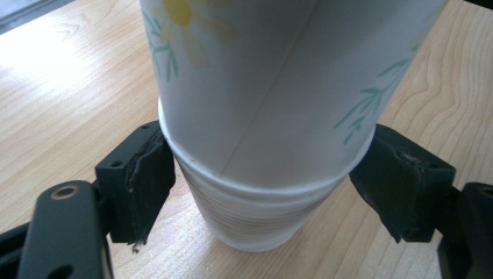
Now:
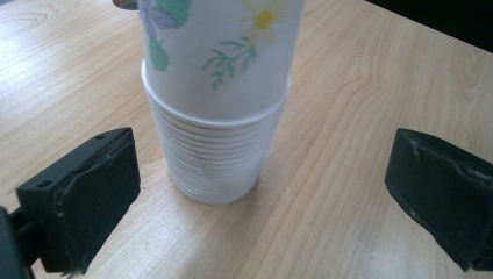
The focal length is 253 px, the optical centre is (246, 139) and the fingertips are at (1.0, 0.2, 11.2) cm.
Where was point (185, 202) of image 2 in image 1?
[219, 247]
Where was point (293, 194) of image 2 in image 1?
[346, 241]
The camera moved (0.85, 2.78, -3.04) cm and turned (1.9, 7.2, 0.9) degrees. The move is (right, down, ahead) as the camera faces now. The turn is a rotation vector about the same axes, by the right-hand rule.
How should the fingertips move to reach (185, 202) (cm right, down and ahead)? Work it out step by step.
Same point in image 1: (219, 247)
Lens distortion: small
Corrected for the turn = (219, 247) rotated by (-1.9, -7.2, -0.9) degrees = (187, 260)
Parallax in y = 260 - 202 = 58 px
Pixels from centre = 260 - 139 = 121 px
Depth = (focal length * move down - pixels from centre * move ahead) / parallax = (253 * 2.78 - 121 * (-3.04)) / 58 = (703.34 - (-367.84)) / 58 = 1071.18 / 58 = 18.5 cm
Right of the camera = (x - centre x) * depth / focal length = (185 - 246) * 18.5 / 253 = -4.5 cm
Down from the camera = (y - centre y) * depth / focal length = (202 - 139) * 18.5 / 253 = 4.6 cm
From the fingertips = (right, down, depth) - fingertips = (-4.5, 4.6, 18.5) - (1.0, 0.2, 11.2) = (-5.5, 4.4, 7.3) cm
Is that point where the fingertips would close? no
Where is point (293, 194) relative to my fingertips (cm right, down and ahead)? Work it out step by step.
Same point in image 1: (346, 241)
Lens distortion: small
Corrected for the turn = (346, 241) rotated by (-1.9, -7.2, -0.9) degrees = (313, 245)
Parallax in y = 245 - 194 = 51 px
Pixels from centre = 245 - 139 = 106 px
Depth = (focal length * move down - pixels from centre * move ahead) / parallax = (253 * 2.78 - 106 * (-3.04)) / 51 = (703.34 - (-322.24)) / 51 = 1025.58 / 51 = 20.1 cm
Right of the camera = (x - centre x) * depth / focal length = (293 - 246) * 20.1 / 253 = 3.7 cm
Down from the camera = (y - centre y) * depth / focal length = (194 - 139) * 20.1 / 253 = 4.4 cm
From the fingertips = (right, down, depth) - fingertips = (3.7, 4.4, 20.1) - (1.0, 0.2, 11.2) = (2.7, 4.2, 8.9) cm
Is that point where the fingertips would close? no
